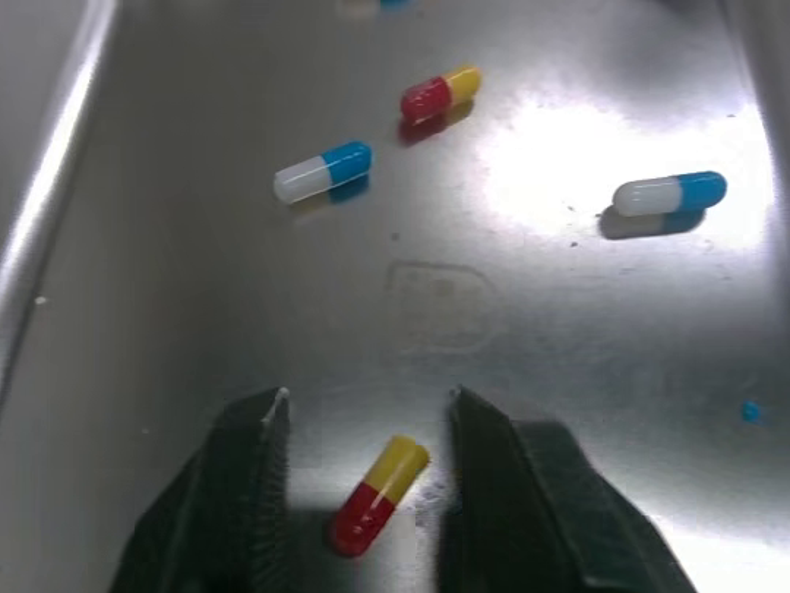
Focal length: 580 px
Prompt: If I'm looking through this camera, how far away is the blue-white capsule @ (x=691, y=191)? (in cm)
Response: Around 11 cm.

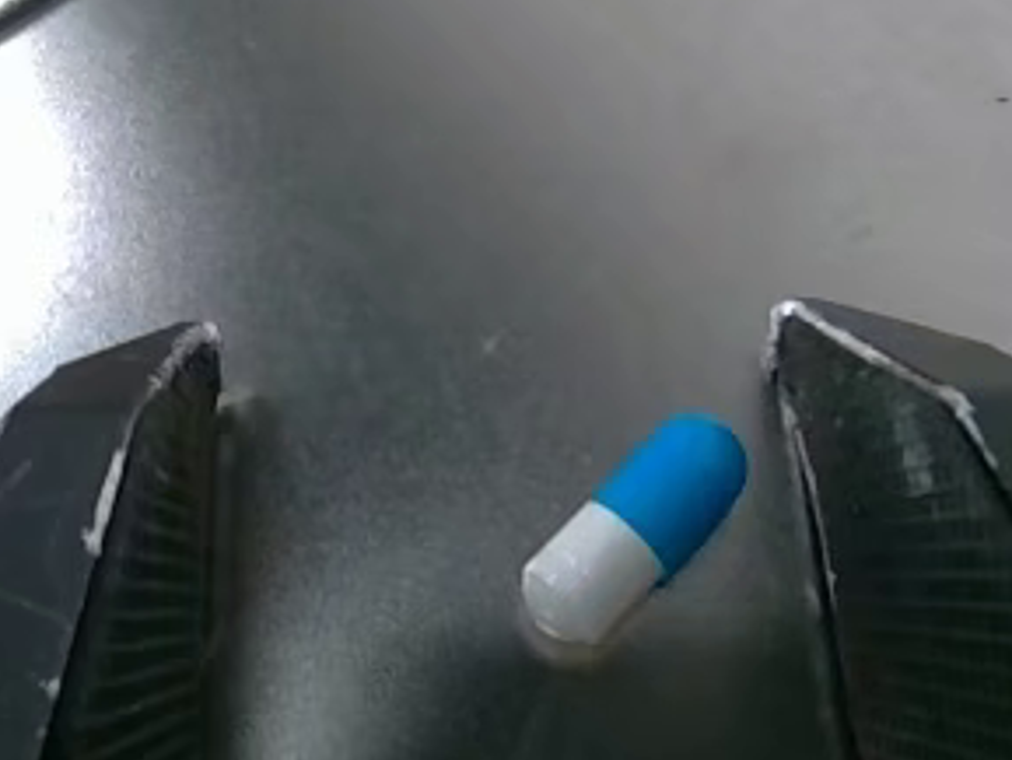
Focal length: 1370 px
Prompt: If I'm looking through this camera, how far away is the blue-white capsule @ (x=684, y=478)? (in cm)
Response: Around 10 cm.

